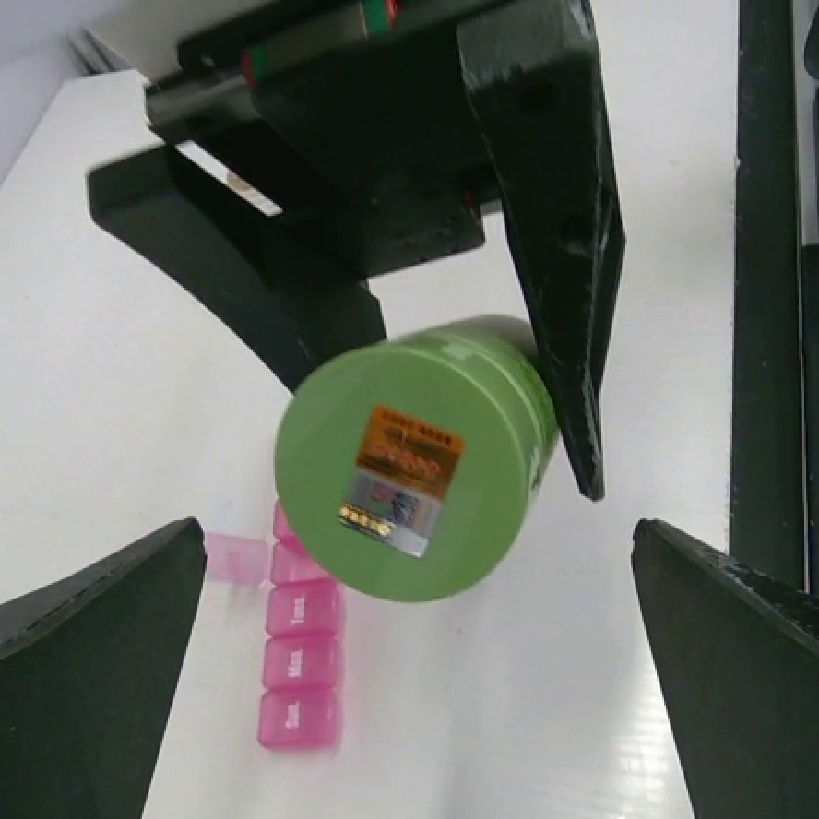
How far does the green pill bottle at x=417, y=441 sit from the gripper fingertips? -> 2.6 cm away.
